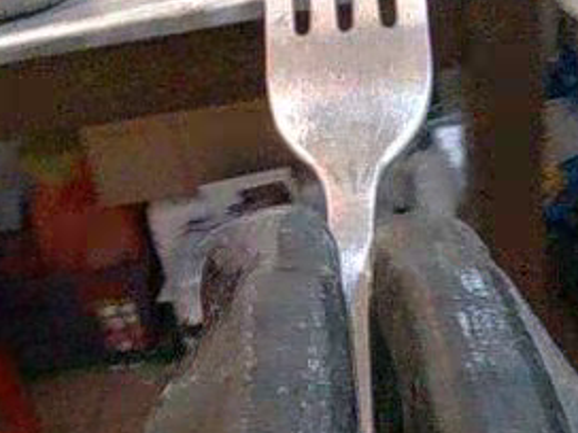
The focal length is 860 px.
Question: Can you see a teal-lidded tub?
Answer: nope

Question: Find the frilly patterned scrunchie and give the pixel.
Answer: I can't see the frilly patterned scrunchie here.

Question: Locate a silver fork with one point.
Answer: column 351, row 92

